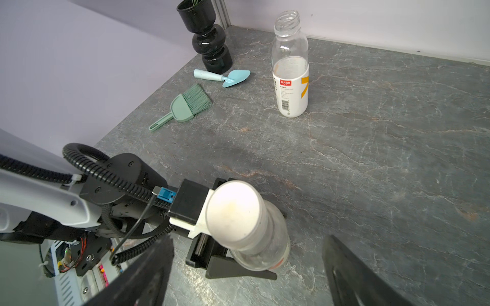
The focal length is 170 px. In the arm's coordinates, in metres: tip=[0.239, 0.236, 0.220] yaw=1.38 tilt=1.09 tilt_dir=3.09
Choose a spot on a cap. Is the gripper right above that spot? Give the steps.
Cap: pixel (233, 211)
Spot straight below the gripper: (282, 265)
Error right in the picture ≈ -0.012 m
Error up in the picture ≈ 0.021 m
Picture right, in the arm's axes = (cos(yaw), sin(yaw)) = (cos(1.38), sin(1.38)) = (0.190, 0.982)
Picture up, in the arm's axes = (-sin(yaw), cos(yaw)) = (-0.982, 0.190)
Move = error right × picture right + error up × picture up = -0.012 × (0.190, 0.982) + 0.021 × (-0.982, 0.190) = (-0.023, -0.008) m
Goal = tip + move = (0.239, 0.236) + (-0.023, -0.008) = (0.216, 0.228) m
Distance to move = √((-0.023)² + (-0.008)²) = 0.024 m
Lined up (within 0.02 m)? 0.024 ≥ 0.02, so no
